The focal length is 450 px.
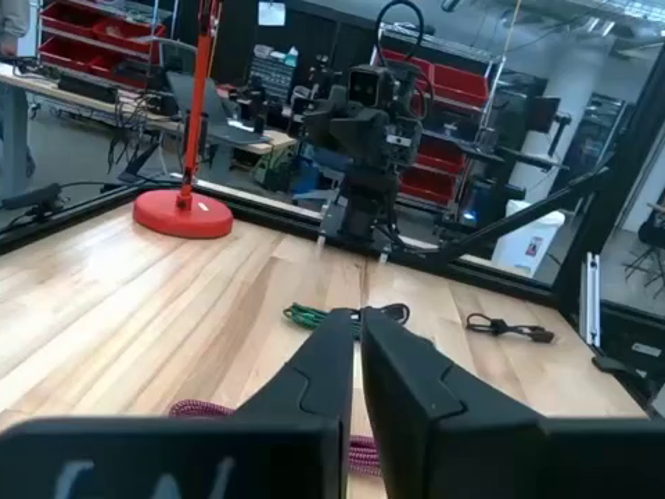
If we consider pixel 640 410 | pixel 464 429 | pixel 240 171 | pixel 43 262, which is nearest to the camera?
pixel 464 429

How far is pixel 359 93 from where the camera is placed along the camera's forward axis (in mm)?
594

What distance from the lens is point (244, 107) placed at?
97.44 inches

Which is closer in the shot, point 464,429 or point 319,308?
point 464,429

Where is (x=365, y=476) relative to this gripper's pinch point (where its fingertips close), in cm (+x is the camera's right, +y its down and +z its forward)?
(1.6, 14.0, 20.6)

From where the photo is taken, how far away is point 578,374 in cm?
55.6

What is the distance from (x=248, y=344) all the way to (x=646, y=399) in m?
0.48

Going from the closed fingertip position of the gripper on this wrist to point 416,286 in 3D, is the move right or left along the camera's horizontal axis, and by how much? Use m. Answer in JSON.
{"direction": "right", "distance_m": 0.120}

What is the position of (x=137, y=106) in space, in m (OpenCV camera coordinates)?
(-0.906, -0.667, 2.054)

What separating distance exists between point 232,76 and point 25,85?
2.76 metres

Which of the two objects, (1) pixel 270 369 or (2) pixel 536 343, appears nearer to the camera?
(1) pixel 270 369

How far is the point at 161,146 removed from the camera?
2.22m

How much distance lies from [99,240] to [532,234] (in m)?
3.33

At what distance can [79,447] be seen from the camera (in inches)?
1.36

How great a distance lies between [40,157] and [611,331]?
11.807 ft

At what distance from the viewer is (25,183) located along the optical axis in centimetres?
265.1

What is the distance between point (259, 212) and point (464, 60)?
395.2 cm

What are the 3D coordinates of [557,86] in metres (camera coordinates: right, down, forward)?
(2.137, -1.548, 4.317)

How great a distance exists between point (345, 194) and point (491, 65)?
4.01 metres

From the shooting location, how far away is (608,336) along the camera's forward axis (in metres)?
0.75

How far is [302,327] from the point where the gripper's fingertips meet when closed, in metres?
0.38

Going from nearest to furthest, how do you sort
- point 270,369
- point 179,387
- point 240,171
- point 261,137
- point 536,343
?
point 179,387, point 270,369, point 536,343, point 261,137, point 240,171

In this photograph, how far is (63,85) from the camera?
203.5cm

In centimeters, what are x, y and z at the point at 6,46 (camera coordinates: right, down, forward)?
(-166.5, -103.6, 221.9)

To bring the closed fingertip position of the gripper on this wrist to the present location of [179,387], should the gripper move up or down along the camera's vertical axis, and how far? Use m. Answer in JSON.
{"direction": "down", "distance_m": 0.088}

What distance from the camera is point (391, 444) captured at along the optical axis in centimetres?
8.1

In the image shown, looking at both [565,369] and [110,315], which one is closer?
[110,315]
